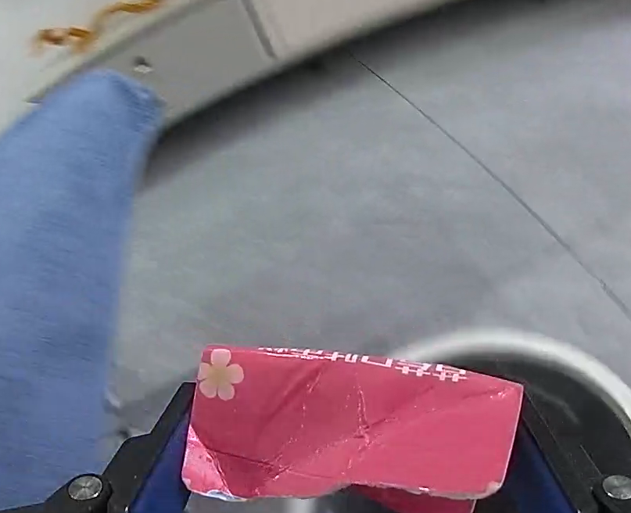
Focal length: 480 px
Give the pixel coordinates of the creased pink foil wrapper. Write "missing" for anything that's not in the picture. column 354, row 432
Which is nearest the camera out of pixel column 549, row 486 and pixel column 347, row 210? pixel column 549, row 486
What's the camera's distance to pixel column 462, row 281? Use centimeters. 70.3 cm
